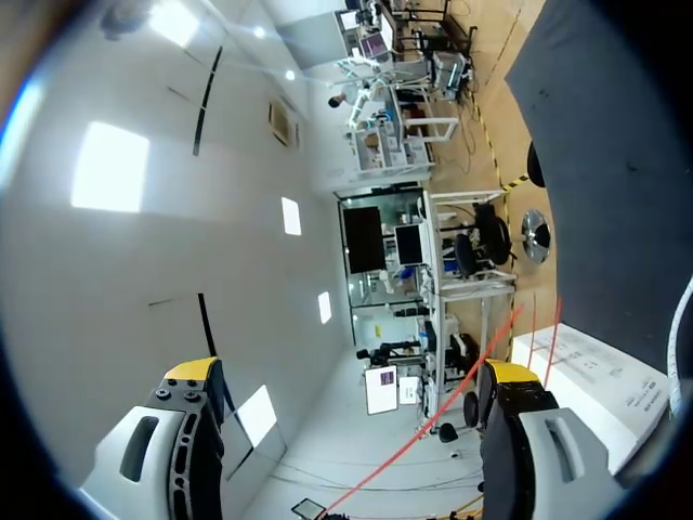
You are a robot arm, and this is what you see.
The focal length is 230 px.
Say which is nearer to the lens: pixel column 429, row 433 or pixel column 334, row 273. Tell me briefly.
Pixel column 429, row 433 is nearer.
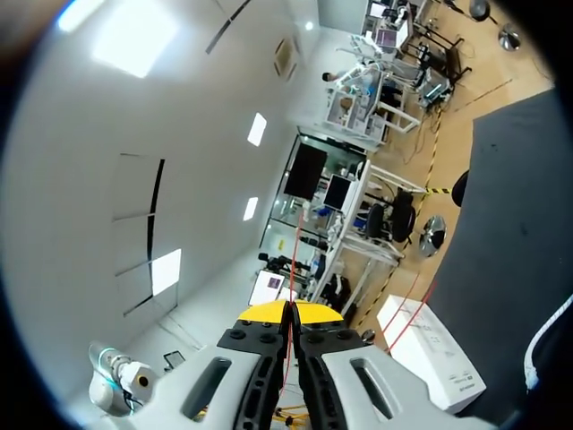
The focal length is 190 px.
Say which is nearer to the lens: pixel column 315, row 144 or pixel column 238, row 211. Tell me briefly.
Pixel column 238, row 211 is nearer.
